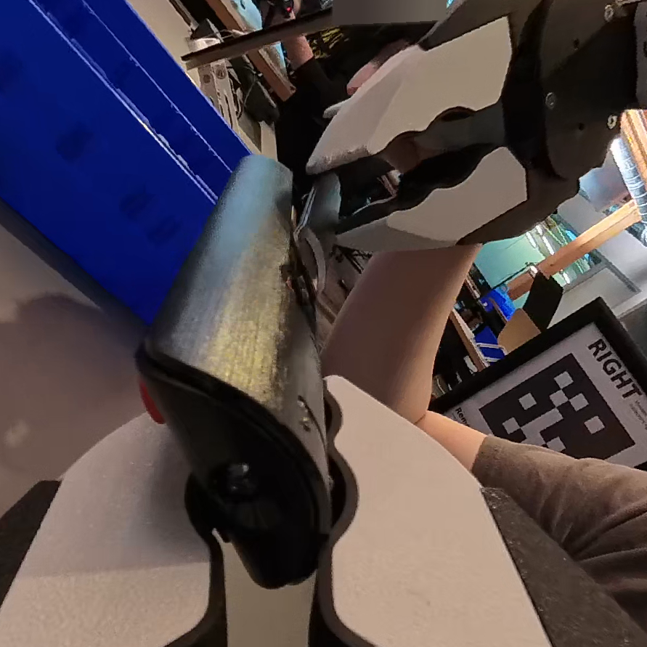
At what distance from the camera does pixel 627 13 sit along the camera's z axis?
0.885ft

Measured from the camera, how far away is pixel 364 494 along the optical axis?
90 millimetres

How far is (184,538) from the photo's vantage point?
7.8 centimetres

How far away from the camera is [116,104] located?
33.3 centimetres

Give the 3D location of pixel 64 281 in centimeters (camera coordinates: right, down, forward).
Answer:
(-16.6, -2.4, 36.8)

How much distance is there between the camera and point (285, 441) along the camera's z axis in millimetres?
72

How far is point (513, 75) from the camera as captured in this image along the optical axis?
10.17 inches

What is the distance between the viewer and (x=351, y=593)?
0.072 m

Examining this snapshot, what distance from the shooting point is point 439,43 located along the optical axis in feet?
0.743

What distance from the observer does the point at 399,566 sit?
7.7 centimetres
